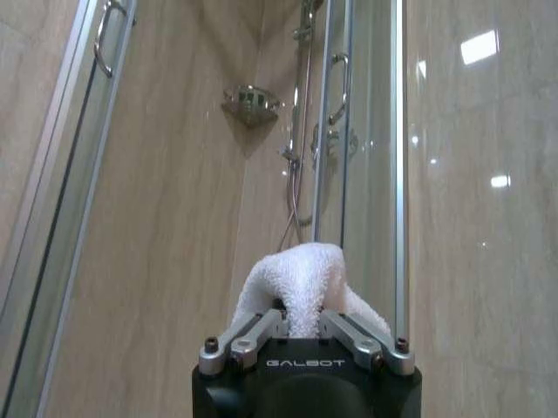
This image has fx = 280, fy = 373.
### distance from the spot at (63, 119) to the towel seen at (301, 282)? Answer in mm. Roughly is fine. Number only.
1088

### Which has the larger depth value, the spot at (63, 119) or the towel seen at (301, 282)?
spot at (63, 119)

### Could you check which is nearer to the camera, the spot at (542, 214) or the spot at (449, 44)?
spot at (542, 214)

